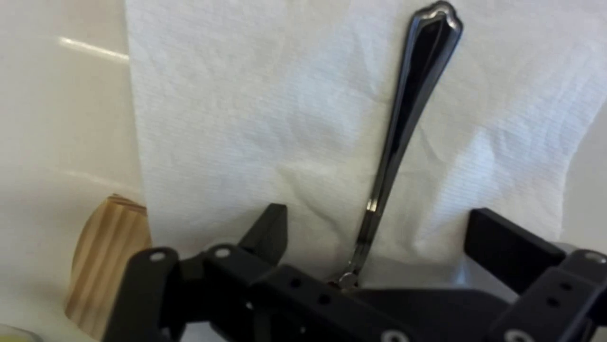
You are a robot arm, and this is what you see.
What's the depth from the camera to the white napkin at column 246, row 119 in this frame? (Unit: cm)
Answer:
Approximately 14 centimetres.
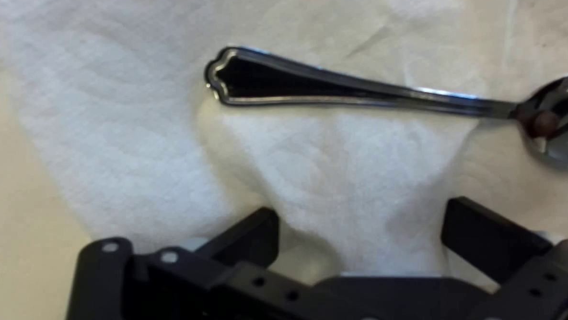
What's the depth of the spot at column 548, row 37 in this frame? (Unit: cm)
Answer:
Approximately 13 centimetres.
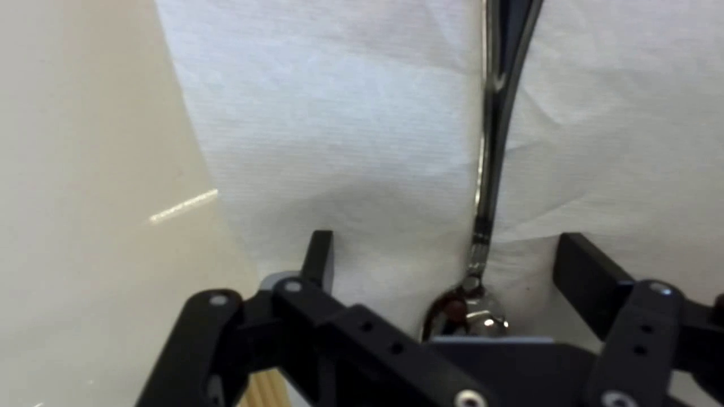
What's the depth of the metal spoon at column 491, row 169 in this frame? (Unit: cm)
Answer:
Approximately 15 centimetres.
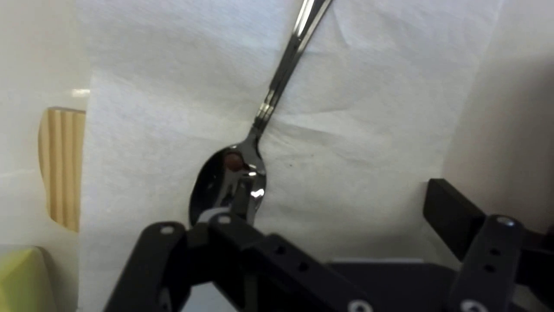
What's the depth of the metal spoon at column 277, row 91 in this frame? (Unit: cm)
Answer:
Approximately 15 centimetres.
